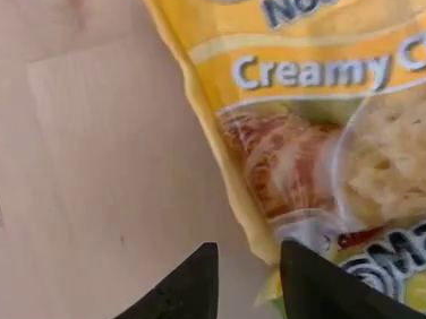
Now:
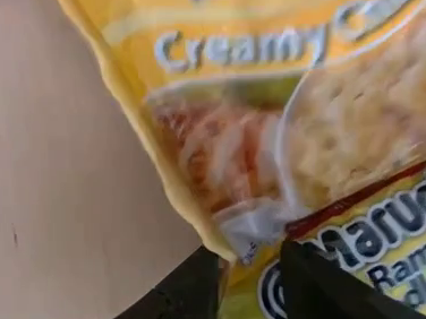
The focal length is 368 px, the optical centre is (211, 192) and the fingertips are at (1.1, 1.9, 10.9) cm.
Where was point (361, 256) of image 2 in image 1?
out of view
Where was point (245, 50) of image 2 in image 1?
[312, 74]
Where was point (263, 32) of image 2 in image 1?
[330, 59]
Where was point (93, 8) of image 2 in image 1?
[183, 33]
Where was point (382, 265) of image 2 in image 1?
out of view
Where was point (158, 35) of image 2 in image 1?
[236, 58]
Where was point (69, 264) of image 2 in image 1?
[166, 264]
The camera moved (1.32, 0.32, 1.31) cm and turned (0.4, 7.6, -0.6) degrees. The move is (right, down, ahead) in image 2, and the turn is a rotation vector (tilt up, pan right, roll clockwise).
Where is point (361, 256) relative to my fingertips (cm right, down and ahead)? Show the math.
In image 1: out of view, so can't triangulate
Depth ≈ 10.6 cm
Right of the camera = (x − centre x) × depth ÷ focal length = (361 − 211) × 10.6 ÷ 368 = 4.3 cm
Down from the camera = (y − centre y) × depth ÷ focal length = (256 − 192) × 10.6 ÷ 368 = 1.8 cm
Offset = (right, down, depth) − fingertips = (4.3, 1.8, 10.6) − (1.1, 1.9, 10.9) = (3.2, -0.1, -0.3) cm
Between the fingers? maybe
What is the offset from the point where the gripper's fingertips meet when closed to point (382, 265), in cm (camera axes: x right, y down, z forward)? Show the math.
In image 1: out of view, so can't triangulate
Depth ≈ 10.7 cm
Right of the camera = (x − centre x) × depth ÷ focal length = (382 − 211) × 10.7 ÷ 368 = 5.0 cm
Down from the camera = (y − centre y) × depth ÷ focal length = (265 − 192) × 10.7 ÷ 368 = 2.1 cm
Offset = (right, down, depth) − fingertips = (5.0, 2.1, 10.7) − (1.1, 1.9, 10.9) = (3.9, 0.2, -0.2) cm
Between the fingers? maybe
